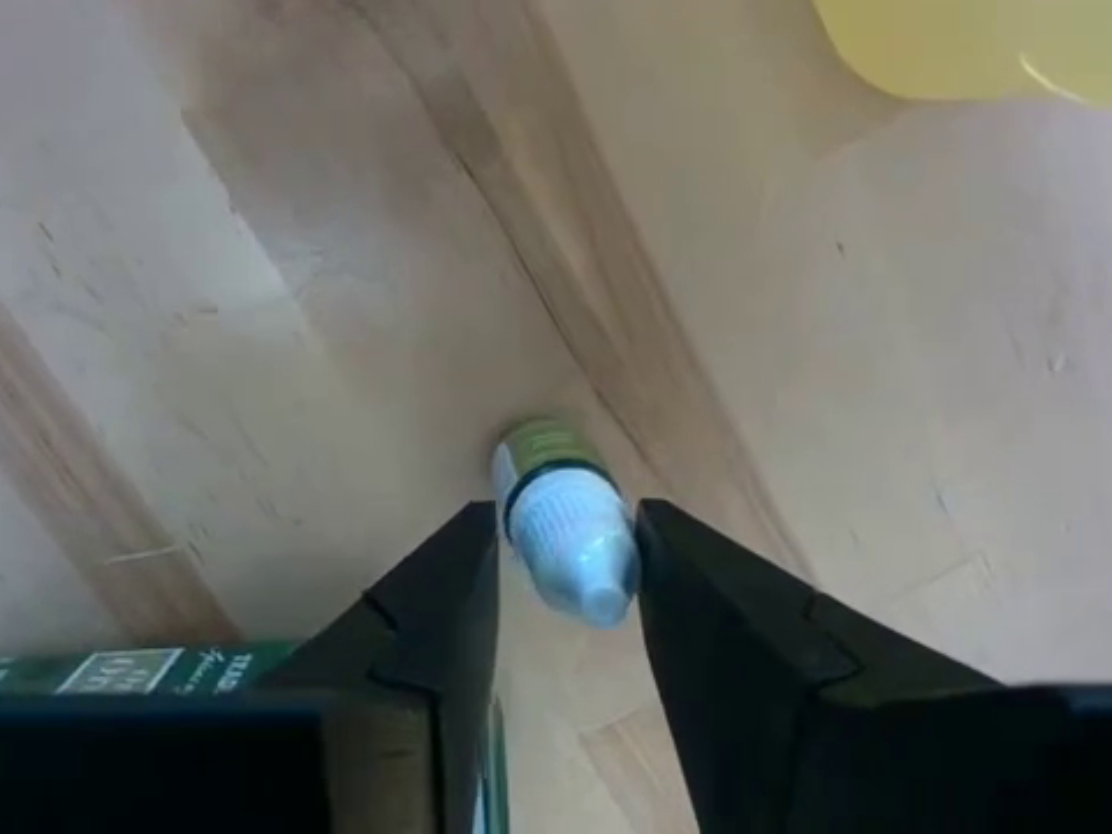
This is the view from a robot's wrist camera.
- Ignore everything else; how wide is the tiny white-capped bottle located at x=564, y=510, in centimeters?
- about 1.6 centimeters
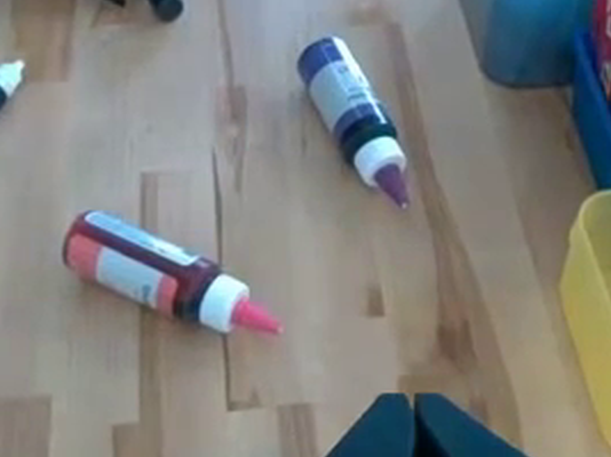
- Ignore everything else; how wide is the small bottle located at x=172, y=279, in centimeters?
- about 3.2 centimeters
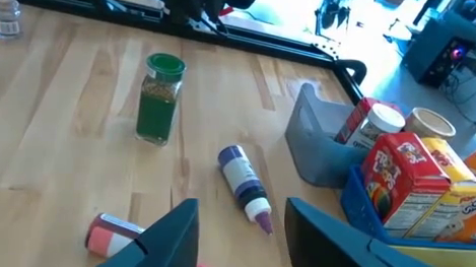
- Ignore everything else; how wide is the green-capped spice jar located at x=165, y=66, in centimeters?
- about 4.3 centimeters
